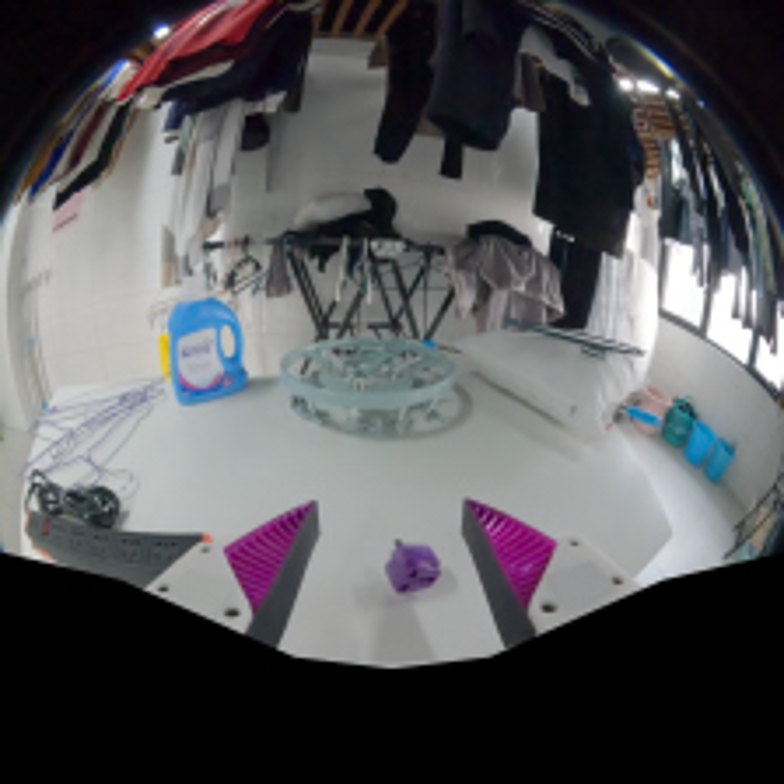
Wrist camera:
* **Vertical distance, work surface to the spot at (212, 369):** 6cm
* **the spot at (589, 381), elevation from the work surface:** 11cm
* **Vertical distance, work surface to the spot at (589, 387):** 10cm
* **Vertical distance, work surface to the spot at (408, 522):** 0cm
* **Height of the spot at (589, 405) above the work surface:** 8cm
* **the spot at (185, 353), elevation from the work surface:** 10cm
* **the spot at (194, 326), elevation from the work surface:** 14cm
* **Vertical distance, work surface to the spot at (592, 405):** 8cm
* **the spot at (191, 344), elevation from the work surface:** 11cm
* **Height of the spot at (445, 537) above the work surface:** 0cm
